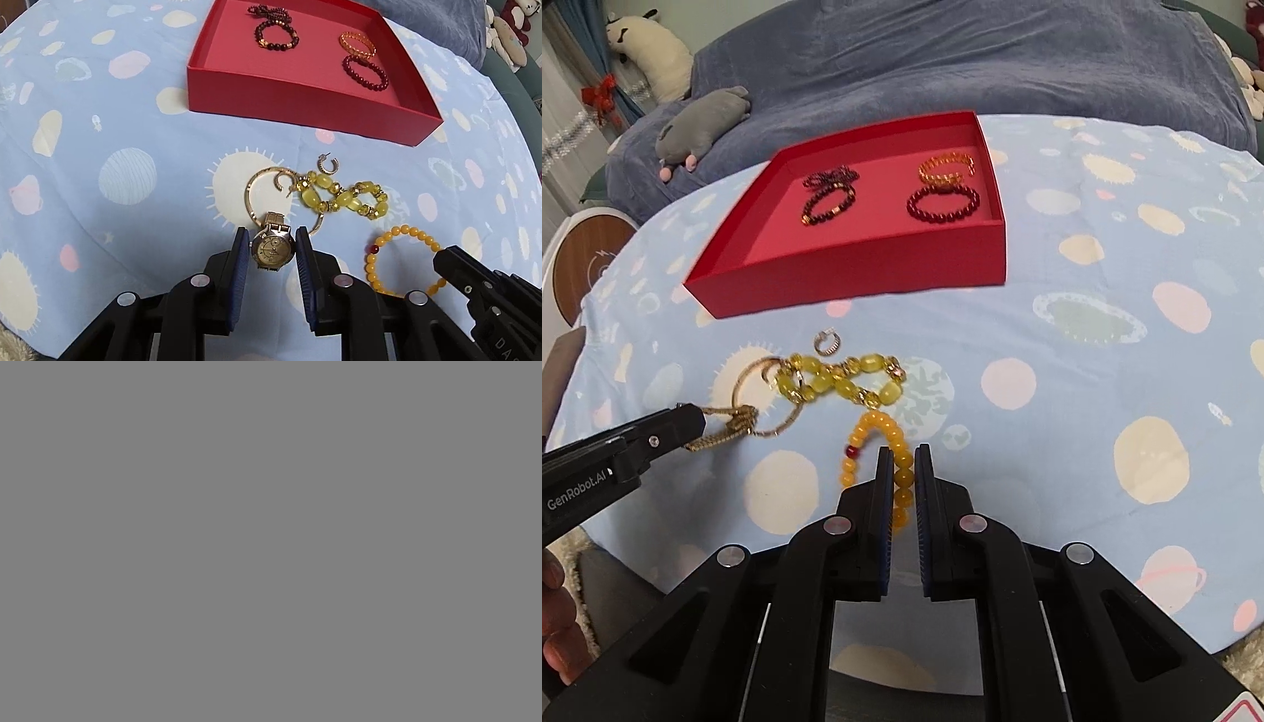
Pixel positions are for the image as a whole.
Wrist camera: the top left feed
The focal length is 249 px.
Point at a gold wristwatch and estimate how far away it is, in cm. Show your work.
Position in the image: (272, 250)
Edge pixels: (262, 269), (285, 223)
Size in pixels = sqrt((285 - 262)^2 + (269 - 223)^2) = 51 px
Physical size ≈ 2.6 cm
Distance = focal length * physical size / size in pixels = 249 * 2.6 / 51 = 12.7 cm
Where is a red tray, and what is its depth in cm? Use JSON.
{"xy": [303, 105], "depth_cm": 19.3}
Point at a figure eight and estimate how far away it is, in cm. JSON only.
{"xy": [346, 196], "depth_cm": 18.7}
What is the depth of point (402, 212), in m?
0.202
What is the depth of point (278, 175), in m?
0.190
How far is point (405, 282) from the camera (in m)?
0.170
